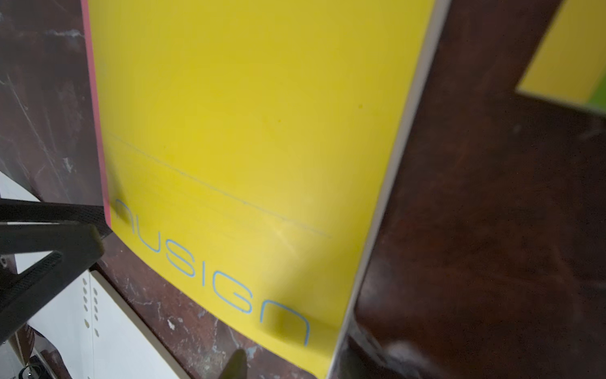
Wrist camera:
how far the spot at pixel <512, 366> from the spot at pixel <92, 344>
Give it in meters.
about 0.300m
which one closer to camera, the spot at pixel <512, 366> or the spot at pixel <19, 102>?
the spot at pixel <512, 366>
What's the distance to the spot at pixel <229, 310> from the camera position, in meters?
about 0.114m
What's the camera's distance to the spot at pixel <316, 299>, in meters?
about 0.091m
Estimate the distance that separates the spot at pixel <229, 310> and the spot at pixel <492, 316>. Give it in meters.
about 0.093m
Which one is farther, camera-wise: the spot at pixel <92, 344> or the spot at pixel <529, 238>?
the spot at pixel <92, 344>
I'd like the distance from the camera to the spot at pixel <492, 316>. Give it in meters.
about 0.069m
